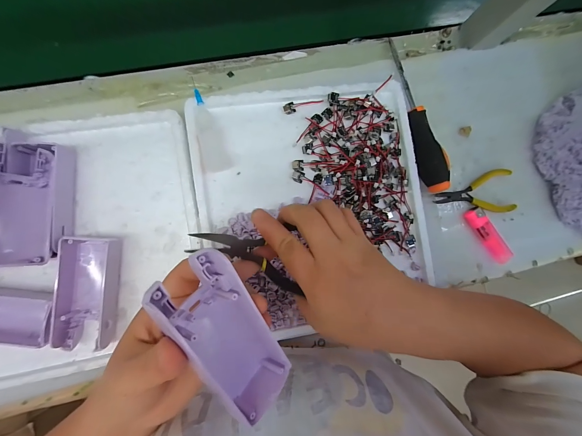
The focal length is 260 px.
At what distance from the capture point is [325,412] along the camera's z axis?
180 millimetres

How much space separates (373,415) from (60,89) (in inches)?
17.23

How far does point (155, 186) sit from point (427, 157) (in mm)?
308

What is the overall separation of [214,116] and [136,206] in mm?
127

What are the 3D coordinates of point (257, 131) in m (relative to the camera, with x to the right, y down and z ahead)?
(-0.038, -0.099, 0.291)

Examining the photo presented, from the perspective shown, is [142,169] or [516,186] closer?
[142,169]

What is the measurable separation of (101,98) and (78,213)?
0.13m

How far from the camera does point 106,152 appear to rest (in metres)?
0.27

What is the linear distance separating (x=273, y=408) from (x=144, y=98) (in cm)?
33.4

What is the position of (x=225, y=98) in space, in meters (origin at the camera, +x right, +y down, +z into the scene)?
(-0.072, -0.132, 0.281)

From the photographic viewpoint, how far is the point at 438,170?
29.6 cm

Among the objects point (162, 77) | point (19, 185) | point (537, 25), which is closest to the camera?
point (19, 185)

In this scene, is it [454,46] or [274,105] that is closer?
[274,105]

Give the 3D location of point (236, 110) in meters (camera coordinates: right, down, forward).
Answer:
(-0.060, -0.119, 0.285)

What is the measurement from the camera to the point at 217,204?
28.7 cm

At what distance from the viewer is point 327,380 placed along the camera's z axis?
0.662 feet

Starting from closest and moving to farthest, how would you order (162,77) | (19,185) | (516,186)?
(19,185), (162,77), (516,186)

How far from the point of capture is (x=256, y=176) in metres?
0.29

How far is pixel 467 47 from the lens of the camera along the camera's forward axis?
0.34 metres

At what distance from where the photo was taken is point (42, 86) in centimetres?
28.1

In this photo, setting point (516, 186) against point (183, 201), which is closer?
point (183, 201)

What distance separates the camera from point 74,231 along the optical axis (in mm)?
264

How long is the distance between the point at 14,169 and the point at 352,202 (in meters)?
0.34
